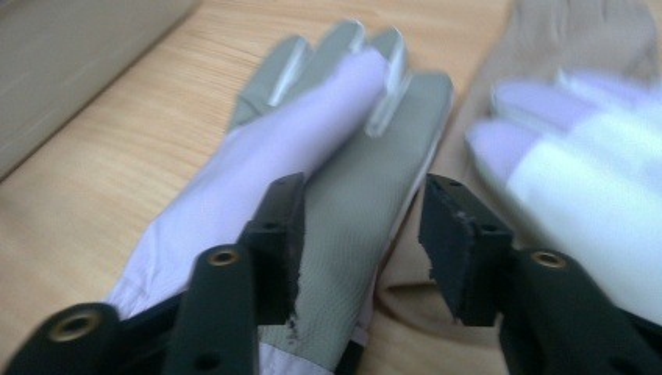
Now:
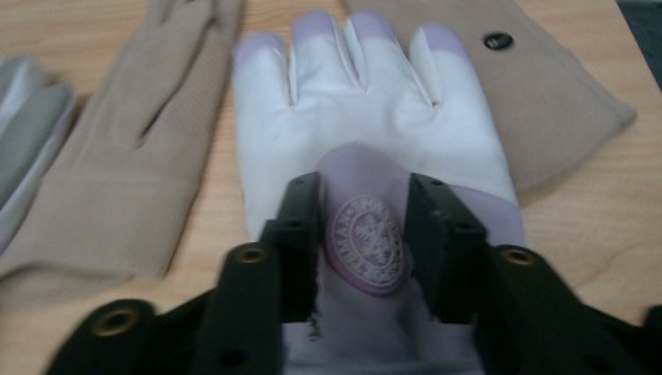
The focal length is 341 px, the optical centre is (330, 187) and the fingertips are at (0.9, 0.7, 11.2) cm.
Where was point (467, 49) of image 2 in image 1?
out of view
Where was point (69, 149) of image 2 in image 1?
[456, 150]
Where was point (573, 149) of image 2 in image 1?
out of view
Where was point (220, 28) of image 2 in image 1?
[652, 59]
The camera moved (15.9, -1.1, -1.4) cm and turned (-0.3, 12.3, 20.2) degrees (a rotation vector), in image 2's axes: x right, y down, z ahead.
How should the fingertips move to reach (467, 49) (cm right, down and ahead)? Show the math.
Same point in image 1: out of view, so can't triangulate
Depth ≈ 17.3 cm
Right of the camera = (x − centre x) × depth ÷ focal length = (467 − 330) × 17.3 ÷ 341 = 7.0 cm
Down from the camera = (y − centre y) × depth ÷ focal length = (49 − 187) × 17.3 ÷ 341 = -7.0 cm
Offset = (right, down, depth) − fingertips = (7.0, -7.0, 17.3) − (0.9, 0.7, 11.2) = (6.1, -7.7, 6.1) cm
Between the fingers? no
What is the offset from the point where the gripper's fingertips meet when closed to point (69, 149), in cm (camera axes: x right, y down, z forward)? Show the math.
Same point in image 1: (456, 150)
Lens distortion: small
Corrected for the turn = (456, 150) rotated by (0.3, -12.3, -20.2) degrees = (360, 123)
Disparity in x = 360 − 69 = 291 px
Pixels from centre = 360 − 330 = 30 px
Depth = (focal length × move right − pixels from centre × move ahead) ÷ disparity = (341 × 15.9 − 30 × (-1.4)) ÷ 291 = (5421.9 − (-42)) ÷ 291 = 5463.9 ÷ 291 = 18.8 cm
Right of the camera ≈ -14.6 cm
Down from the camera ≈ -2.1 cm
Offset = (right, down, depth) − fingertips = (-14.6, -2.1, 18.8) − (0.9, 0.7, 11.2) = (-15.5, -2.8, 7.6) cm
Between the fingers? no
